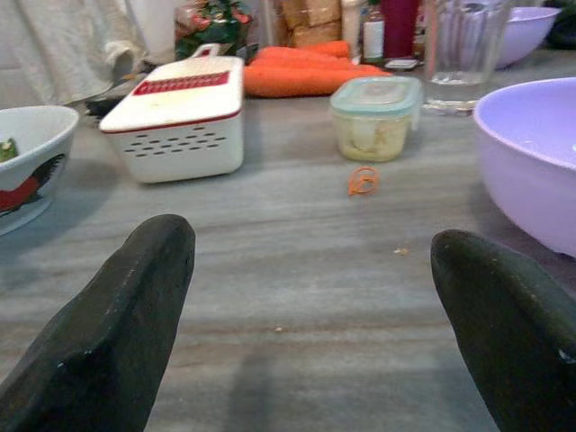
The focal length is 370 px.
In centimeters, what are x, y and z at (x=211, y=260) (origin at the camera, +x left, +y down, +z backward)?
(4.3, 2.5, -20.1)

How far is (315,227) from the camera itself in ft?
0.713

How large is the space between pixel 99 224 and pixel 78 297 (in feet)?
0.664

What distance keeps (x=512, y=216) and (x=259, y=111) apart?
29.4 centimetres

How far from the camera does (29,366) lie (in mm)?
54

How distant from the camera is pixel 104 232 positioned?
9.28 inches

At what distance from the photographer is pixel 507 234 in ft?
0.634

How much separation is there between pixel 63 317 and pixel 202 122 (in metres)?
0.213

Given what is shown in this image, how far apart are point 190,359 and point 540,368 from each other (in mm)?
127

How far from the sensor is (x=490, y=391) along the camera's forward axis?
0.074 metres

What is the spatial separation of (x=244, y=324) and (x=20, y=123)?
0.292 m

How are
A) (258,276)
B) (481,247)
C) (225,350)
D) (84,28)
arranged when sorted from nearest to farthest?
1. (481,247)
2. (225,350)
3. (258,276)
4. (84,28)

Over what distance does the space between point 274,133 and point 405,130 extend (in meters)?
0.128

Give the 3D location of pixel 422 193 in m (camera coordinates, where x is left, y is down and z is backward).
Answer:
(-0.086, -0.015, -0.236)

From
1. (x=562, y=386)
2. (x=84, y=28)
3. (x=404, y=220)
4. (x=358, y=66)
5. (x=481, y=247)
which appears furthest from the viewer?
(x=84, y=28)

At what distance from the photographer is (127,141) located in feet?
0.861

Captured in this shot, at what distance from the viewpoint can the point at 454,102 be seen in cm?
35.5

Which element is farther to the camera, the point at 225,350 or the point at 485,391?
the point at 225,350

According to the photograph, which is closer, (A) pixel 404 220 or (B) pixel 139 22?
(A) pixel 404 220

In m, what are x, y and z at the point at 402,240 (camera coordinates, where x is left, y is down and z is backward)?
(-0.062, 0.014, -0.200)

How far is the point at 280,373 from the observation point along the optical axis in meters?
0.142

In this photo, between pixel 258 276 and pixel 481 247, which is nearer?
pixel 481 247

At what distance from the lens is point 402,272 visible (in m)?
0.180
